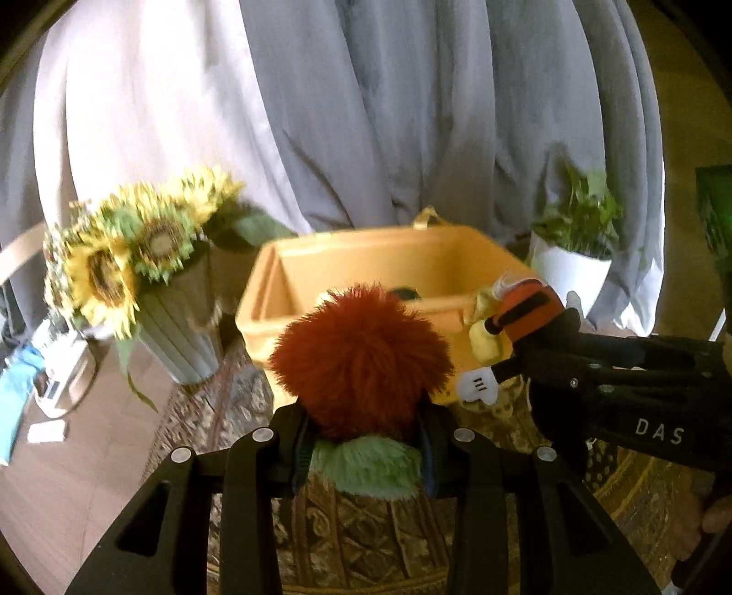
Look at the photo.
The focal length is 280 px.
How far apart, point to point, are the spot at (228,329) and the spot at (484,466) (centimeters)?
Around 44.6 centimeters.
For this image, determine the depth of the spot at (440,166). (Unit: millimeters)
Around 349 millimeters.
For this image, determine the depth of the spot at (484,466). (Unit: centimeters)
Around 6.2 centimeters.
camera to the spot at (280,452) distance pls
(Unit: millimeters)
Around 75 millimeters.
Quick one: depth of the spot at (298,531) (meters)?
Around 0.189 meters.
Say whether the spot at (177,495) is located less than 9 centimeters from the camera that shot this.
Yes.
